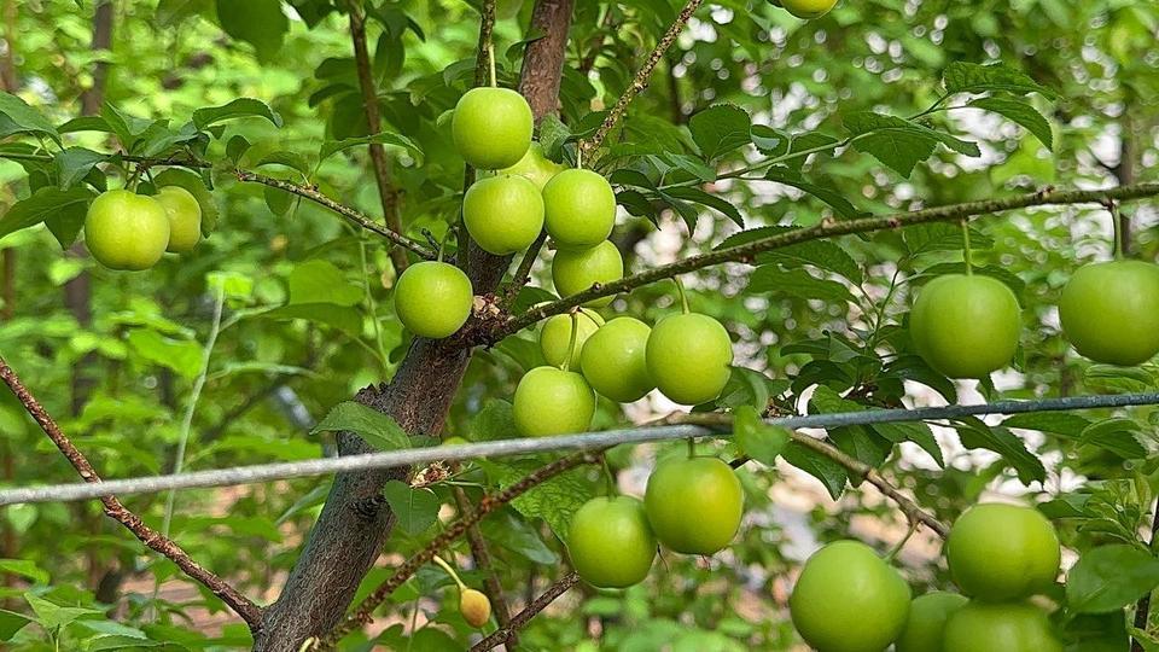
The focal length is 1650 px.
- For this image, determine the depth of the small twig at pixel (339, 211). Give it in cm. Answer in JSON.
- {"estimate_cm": 69.3}
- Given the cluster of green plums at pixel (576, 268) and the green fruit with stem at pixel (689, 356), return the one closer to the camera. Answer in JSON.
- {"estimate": "green fruit with stem"}
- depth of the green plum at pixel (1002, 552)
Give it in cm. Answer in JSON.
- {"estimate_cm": 49.1}
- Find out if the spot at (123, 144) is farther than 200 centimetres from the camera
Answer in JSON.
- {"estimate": false}
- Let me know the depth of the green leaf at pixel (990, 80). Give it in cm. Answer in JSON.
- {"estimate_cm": 63.9}
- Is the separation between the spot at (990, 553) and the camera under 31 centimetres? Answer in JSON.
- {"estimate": false}
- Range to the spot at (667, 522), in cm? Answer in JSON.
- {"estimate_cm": 53.6}
